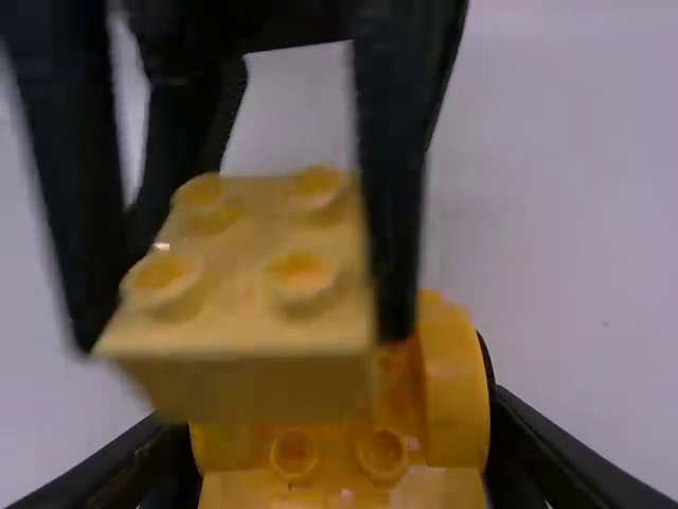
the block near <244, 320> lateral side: left
